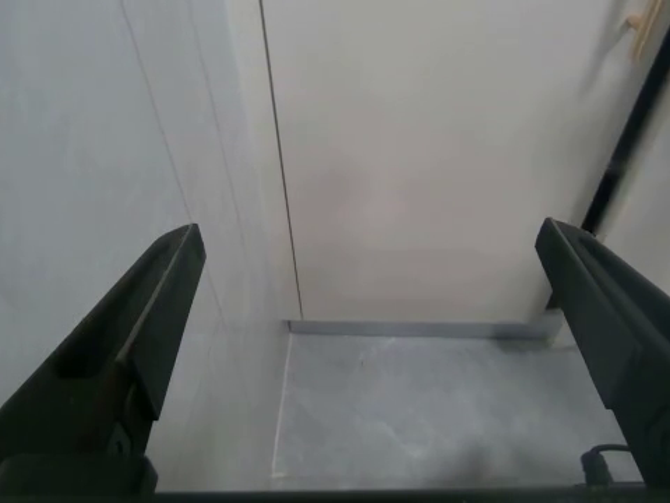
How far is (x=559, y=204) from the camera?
56.8 centimetres

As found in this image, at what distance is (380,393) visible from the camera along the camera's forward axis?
0.746m

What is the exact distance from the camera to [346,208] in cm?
57.0

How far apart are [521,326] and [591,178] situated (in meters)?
0.354

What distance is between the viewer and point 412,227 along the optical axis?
59.2 centimetres

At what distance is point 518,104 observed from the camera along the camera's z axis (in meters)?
0.475

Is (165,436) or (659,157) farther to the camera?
(659,157)

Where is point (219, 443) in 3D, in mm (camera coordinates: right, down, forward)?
(-101, 170, 401)

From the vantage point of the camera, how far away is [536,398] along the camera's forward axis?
735 mm

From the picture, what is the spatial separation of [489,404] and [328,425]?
261mm

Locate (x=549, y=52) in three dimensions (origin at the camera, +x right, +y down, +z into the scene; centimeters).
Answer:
(20.7, -19.2, 43.6)

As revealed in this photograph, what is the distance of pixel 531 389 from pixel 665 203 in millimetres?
352

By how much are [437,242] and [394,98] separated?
8.61 inches

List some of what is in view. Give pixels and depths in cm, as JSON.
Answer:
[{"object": "grey floor", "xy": [425, 405], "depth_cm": 72.9}]

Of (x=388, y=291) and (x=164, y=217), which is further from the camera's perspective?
(x=388, y=291)

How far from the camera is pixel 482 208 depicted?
572 mm

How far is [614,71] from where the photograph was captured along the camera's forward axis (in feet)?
1.481
